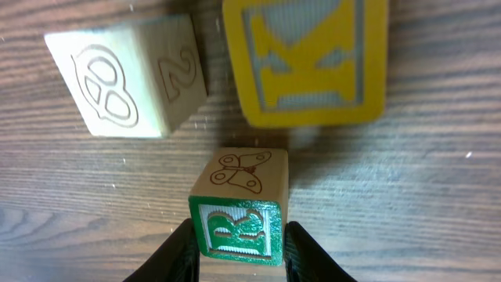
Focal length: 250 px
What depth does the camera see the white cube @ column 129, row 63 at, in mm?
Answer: Depth: 64 millimeters.
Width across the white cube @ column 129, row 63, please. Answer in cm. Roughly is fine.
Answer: 4 centimeters or so.
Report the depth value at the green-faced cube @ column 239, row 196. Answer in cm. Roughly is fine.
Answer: Roughly 8 centimeters from the viewpoint.
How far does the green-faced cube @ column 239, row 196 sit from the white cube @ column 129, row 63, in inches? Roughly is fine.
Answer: Somewhere around 2 inches.
